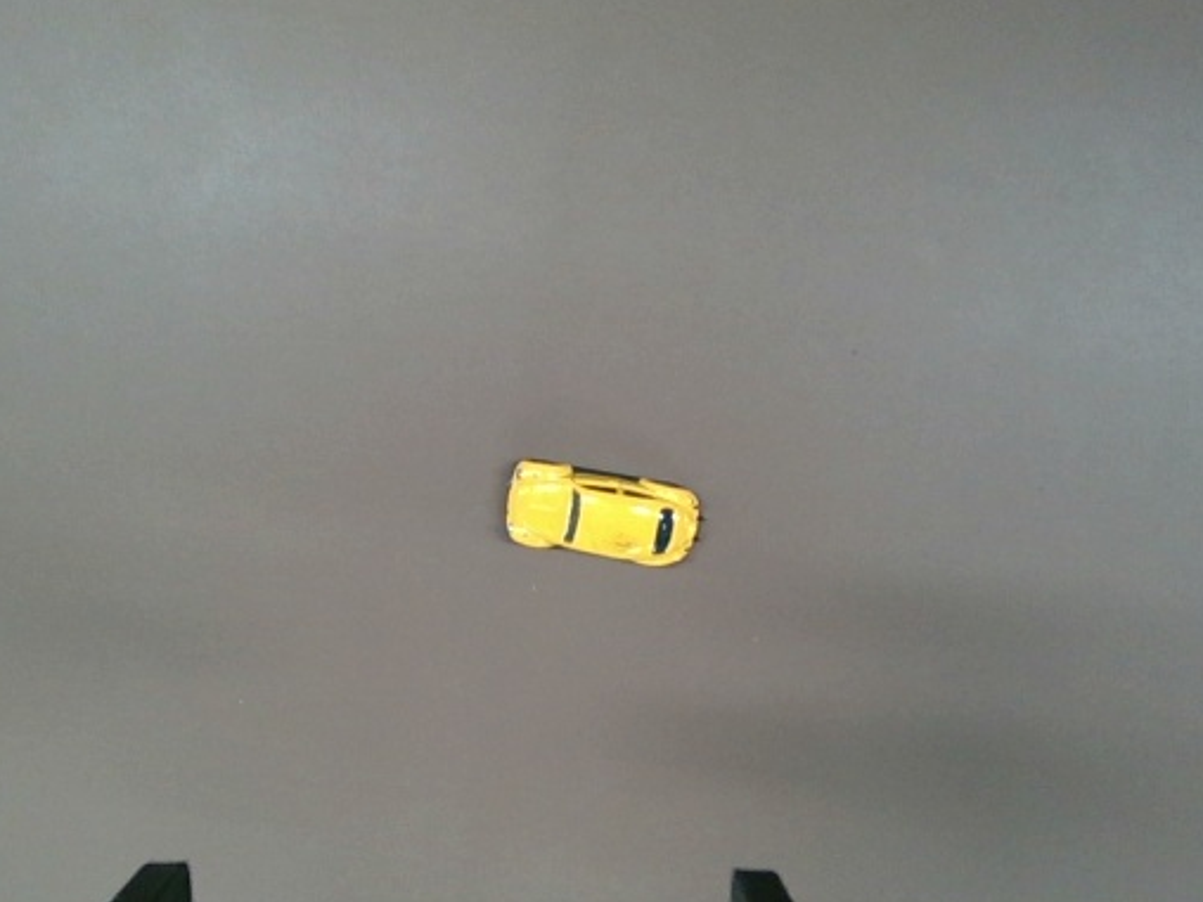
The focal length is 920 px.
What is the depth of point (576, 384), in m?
0.510
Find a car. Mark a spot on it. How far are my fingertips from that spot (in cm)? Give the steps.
Where the fingertips would meet: at (468, 888), depth ~ 16.4 cm
Car: at (600, 517), depth ~ 49.4 cm
Ahead = object depth - fingertip depth = 49.4 - 16.4 = 33.0 cm
Right of the fingertips ~ 4.9 cm
Down from the fingertips ~ -8.0 cm
Total distance = sqrt(ahead**2 + right**2 + down**2) = sqrt(33.0**2 + 4.9**2 + (-8.0)**2) = 34.3 cm
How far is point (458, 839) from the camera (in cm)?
58.1
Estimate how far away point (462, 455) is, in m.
0.524
